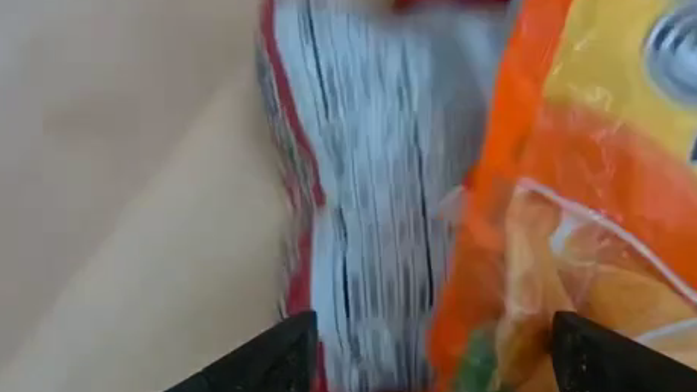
What's the depth of the orange Maruchan packet at 667,210 in this frame? 11.0cm
how far to strafe and how far to raise or lower to aim at the orange Maruchan packet at 667,210 right: 5.3cm and up: 2.5cm
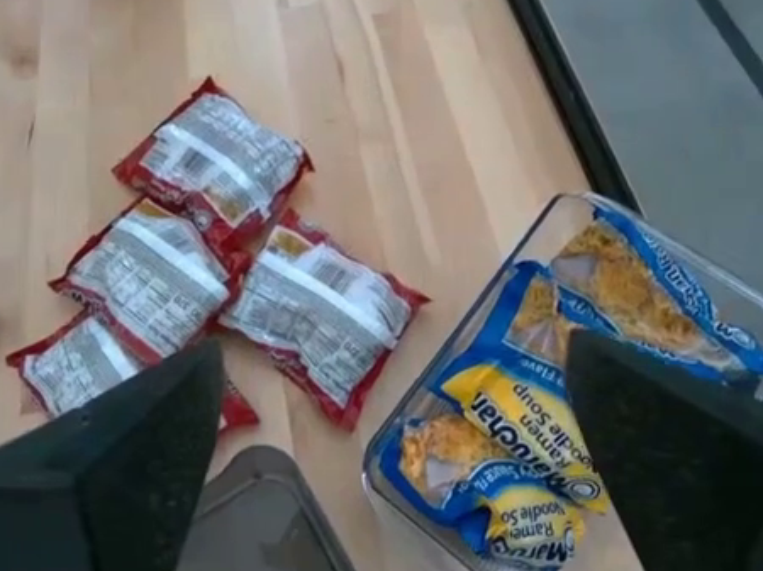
What's the depth of the blue-and-yellow noodle packet at 450,470 in this frame? 31.2cm
how far to strafe and how far to raise or lower to aim at the blue-and-yellow noodle packet at 450,470 right: 5.3cm and down: 15.7cm
